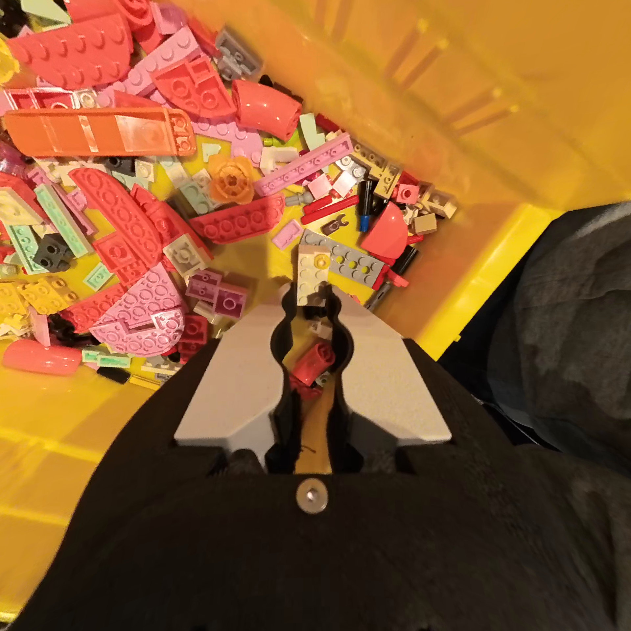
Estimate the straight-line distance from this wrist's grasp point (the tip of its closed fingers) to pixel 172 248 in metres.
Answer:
0.075

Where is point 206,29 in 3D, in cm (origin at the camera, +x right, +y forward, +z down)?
(-4.1, 10.1, -10.9)

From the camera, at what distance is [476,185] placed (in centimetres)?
10.6

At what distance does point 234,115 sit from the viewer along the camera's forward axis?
11.2 cm

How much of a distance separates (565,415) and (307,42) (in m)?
0.319

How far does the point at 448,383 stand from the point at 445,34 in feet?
0.279

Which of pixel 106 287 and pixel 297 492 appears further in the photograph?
pixel 106 287

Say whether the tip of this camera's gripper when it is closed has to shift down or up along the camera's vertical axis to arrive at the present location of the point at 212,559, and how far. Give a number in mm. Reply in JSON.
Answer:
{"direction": "down", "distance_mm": 54}

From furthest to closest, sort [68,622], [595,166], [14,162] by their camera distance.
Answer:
[14,162] > [595,166] > [68,622]

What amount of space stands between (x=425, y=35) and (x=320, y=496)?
102 mm

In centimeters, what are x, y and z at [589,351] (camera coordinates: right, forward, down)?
(21.3, 20.6, 2.8)

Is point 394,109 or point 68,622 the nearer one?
point 68,622

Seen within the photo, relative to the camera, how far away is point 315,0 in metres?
0.066

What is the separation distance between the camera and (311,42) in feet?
0.264

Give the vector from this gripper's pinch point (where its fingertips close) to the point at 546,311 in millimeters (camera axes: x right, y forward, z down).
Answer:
(202, 79, 12)

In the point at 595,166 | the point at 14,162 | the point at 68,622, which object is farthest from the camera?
the point at 14,162

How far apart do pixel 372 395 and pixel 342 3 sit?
0.098 meters

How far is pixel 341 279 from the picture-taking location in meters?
0.155

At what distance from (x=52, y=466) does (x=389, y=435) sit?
15.2cm

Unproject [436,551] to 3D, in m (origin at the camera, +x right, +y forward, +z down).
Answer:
(0.020, 0.043, 0.039)

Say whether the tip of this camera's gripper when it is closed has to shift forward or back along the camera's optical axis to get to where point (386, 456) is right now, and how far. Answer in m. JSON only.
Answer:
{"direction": "back", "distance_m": 0.092}

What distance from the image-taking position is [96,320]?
0.487 ft

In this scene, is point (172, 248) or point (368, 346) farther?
point (172, 248)

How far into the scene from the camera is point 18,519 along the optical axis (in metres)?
0.102

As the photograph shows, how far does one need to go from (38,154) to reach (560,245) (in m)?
0.334

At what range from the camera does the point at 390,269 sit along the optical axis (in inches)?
5.88

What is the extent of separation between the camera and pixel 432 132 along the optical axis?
90 millimetres
